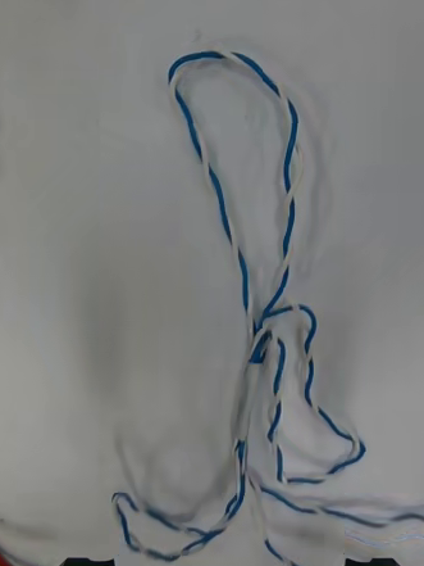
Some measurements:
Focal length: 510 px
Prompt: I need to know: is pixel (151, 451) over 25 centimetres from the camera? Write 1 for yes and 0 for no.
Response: 0

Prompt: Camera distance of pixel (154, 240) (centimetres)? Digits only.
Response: 12.2

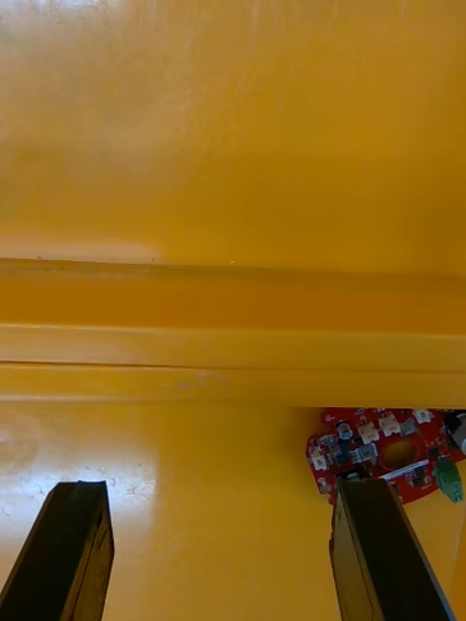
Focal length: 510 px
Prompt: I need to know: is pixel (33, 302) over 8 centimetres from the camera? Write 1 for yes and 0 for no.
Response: 1

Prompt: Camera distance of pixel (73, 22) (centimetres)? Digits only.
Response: 19.6

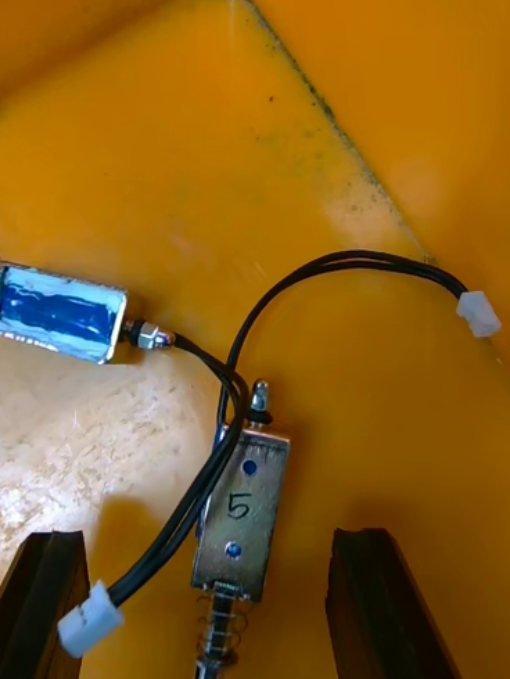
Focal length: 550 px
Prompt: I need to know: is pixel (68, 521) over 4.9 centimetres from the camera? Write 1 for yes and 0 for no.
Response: 1

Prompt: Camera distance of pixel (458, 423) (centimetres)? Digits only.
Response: 12.2

